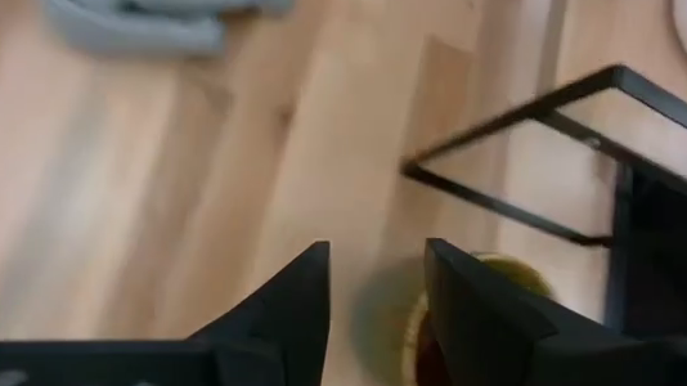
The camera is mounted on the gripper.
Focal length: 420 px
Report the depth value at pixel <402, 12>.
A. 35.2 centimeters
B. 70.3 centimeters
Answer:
A.
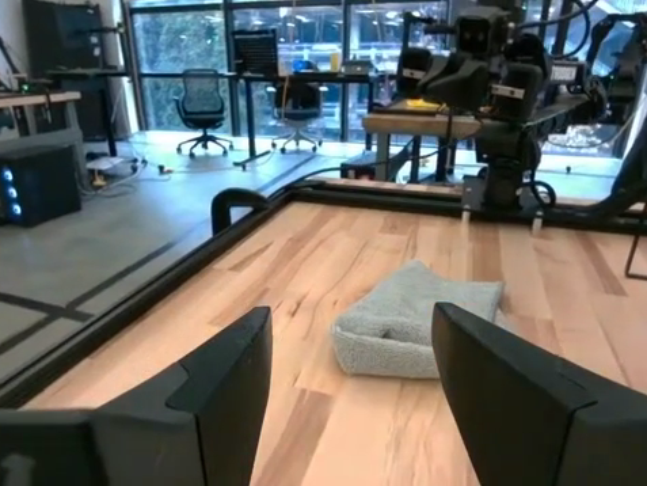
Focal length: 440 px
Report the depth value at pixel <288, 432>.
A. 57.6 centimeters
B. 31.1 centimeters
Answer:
B.
